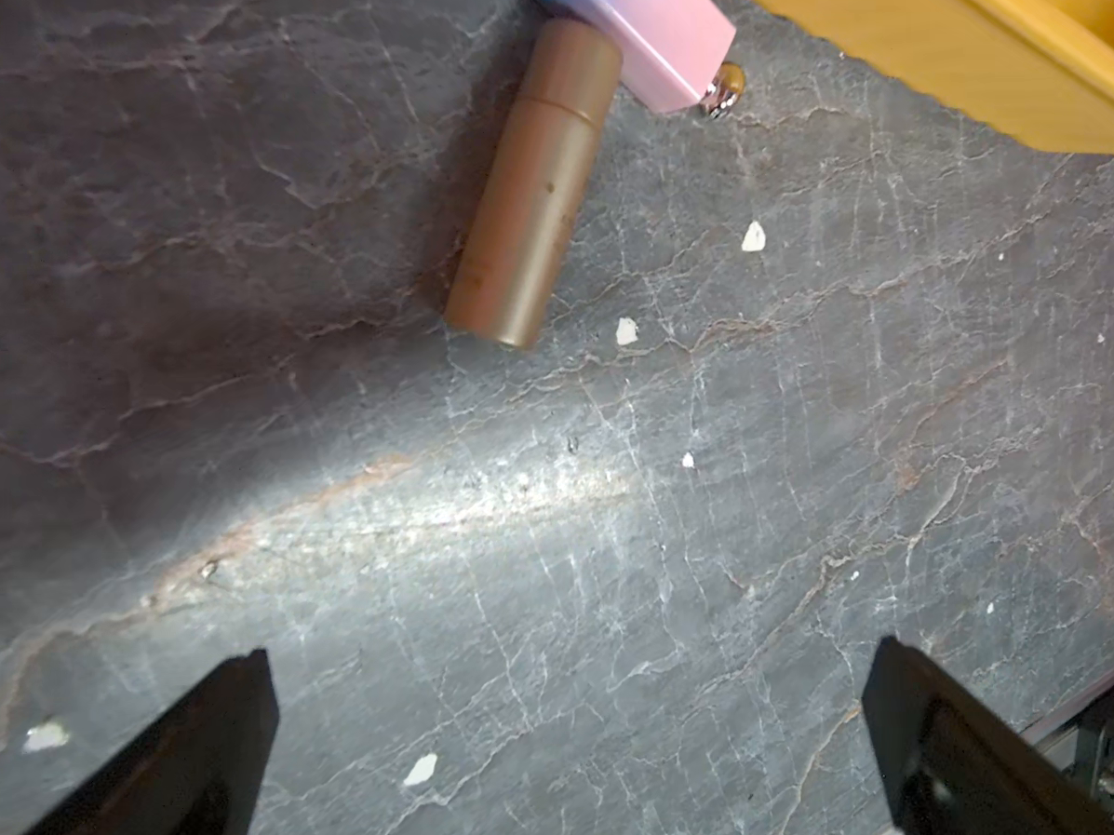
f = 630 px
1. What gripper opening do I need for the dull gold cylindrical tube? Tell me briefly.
Looks like 0.020 m.
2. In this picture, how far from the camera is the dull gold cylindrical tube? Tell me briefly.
0.130 m, roughly.
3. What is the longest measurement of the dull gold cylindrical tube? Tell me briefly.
0.064 m, roughly.
